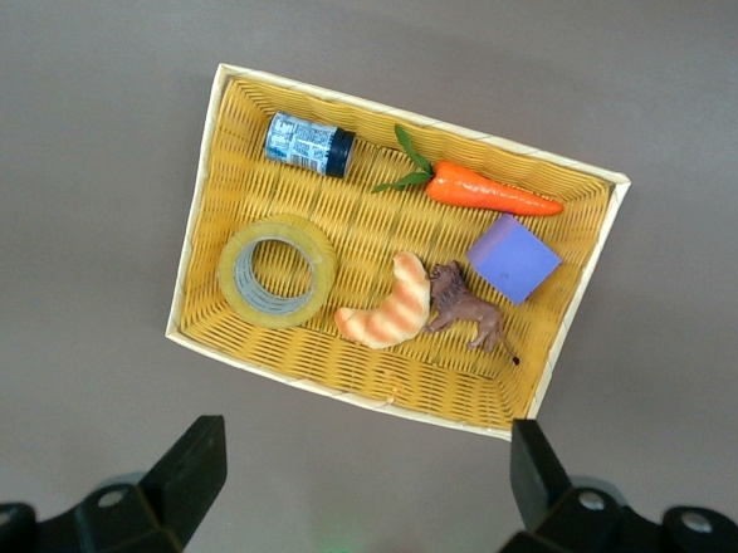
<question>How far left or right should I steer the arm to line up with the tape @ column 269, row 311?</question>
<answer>Something like 12.5 cm left.</answer>
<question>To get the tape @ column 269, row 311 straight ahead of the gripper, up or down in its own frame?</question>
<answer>To aim directly at the tape @ column 269, row 311, the end effector must shift, in its own frame, down.</answer>
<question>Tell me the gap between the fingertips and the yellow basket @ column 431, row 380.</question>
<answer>That's about 38.3 cm.</answer>
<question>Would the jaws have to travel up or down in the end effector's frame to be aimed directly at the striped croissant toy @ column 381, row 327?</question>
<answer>Move down.</answer>
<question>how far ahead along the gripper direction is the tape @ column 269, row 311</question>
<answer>About 33.3 cm, forward only.</answer>
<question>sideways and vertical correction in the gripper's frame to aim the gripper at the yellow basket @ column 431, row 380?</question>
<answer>The gripper should go 4.3 cm right and 12.3 cm down.</answer>
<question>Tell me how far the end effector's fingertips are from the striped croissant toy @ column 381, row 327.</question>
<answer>Close to 34.7 cm.</answer>
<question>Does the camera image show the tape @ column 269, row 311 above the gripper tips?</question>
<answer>Yes.</answer>
